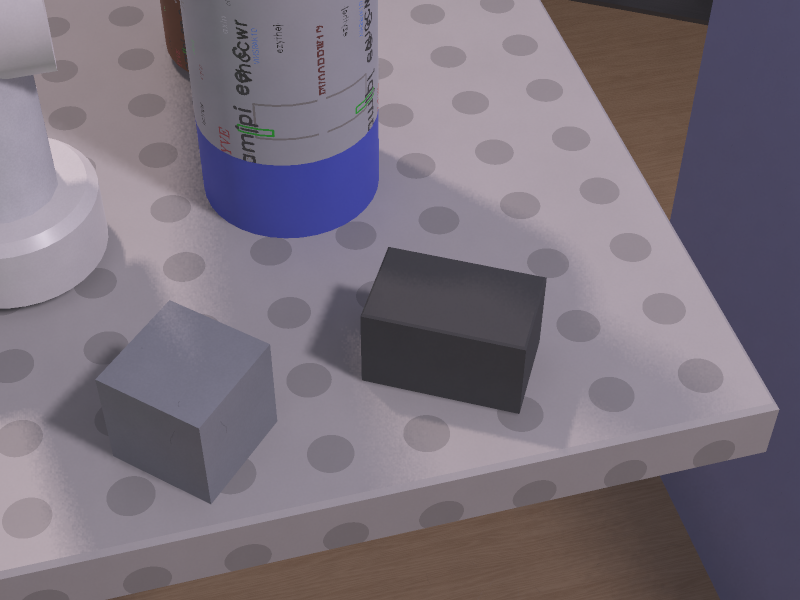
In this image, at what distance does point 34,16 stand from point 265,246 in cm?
14.7

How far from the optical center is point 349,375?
21.03 inches

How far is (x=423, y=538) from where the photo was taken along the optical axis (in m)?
1.582

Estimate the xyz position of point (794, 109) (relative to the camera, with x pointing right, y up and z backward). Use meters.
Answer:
(0.325, 0.157, -1.159)

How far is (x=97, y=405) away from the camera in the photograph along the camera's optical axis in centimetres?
52.4

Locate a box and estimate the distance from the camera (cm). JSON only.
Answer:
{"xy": [452, 329], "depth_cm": 50.0}

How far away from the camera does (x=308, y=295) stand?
0.563 metres

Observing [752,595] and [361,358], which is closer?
[361,358]

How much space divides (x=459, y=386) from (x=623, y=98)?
1.674 m

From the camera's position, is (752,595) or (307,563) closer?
(752,595)

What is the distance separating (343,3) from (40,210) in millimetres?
143

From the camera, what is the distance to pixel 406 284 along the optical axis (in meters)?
0.516

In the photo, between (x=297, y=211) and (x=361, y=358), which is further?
(x=297, y=211)

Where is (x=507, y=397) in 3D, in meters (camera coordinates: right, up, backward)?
(0.039, -0.036, -0.516)

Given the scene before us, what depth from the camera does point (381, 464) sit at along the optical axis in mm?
505

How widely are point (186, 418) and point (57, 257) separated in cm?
11.5

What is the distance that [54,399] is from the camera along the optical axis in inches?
20.69

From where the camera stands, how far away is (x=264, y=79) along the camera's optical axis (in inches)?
20.71
